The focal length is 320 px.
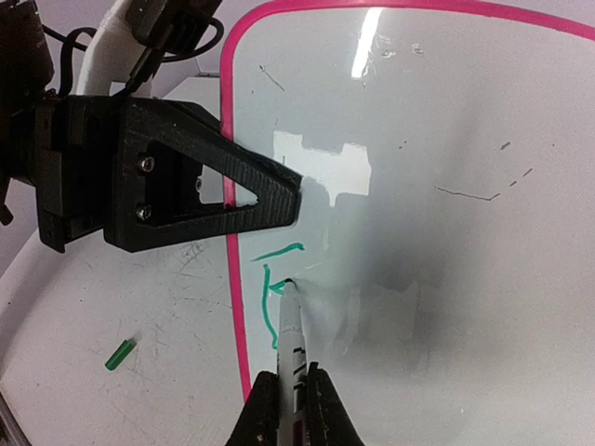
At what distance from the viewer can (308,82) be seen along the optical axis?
111mm

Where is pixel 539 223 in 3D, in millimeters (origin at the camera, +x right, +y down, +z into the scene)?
(99, 0, 101)

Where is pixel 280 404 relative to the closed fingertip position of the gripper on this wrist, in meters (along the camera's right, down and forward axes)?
(-0.005, -0.005, -0.020)

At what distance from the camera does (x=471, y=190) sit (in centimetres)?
10.6

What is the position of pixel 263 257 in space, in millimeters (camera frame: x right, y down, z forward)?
(-12, 14, 136)

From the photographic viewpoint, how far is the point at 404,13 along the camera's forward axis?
0.093 metres

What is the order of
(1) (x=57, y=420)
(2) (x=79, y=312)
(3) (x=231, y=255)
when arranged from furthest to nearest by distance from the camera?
1. (2) (x=79, y=312)
2. (1) (x=57, y=420)
3. (3) (x=231, y=255)

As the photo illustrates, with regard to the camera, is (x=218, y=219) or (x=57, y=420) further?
(x=57, y=420)

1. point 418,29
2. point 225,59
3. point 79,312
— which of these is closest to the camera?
point 418,29

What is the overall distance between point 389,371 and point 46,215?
0.171 m

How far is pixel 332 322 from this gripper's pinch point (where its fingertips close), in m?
0.047

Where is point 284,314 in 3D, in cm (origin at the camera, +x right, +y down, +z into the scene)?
(-0.3, 3.6, 12.5)

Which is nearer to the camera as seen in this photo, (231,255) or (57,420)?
(231,255)

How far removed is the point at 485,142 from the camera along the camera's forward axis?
0.100 meters

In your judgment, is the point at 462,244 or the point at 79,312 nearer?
the point at 462,244

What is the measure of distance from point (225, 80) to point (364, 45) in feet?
0.184

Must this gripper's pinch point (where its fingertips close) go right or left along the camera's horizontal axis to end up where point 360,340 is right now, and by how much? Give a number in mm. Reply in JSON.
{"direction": "right", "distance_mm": 29}

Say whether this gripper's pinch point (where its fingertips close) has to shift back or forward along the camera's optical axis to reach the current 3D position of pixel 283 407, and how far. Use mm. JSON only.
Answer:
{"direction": "back", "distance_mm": 21}

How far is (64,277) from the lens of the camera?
387 mm

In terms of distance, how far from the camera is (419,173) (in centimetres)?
11.0

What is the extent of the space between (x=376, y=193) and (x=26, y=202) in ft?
2.027

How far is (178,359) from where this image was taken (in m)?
0.296

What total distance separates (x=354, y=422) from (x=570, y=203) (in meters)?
0.153

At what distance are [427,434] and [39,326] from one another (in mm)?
475

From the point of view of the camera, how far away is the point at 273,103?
117 mm

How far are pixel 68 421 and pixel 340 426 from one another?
1.235 feet

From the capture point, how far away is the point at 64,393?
0.280 m
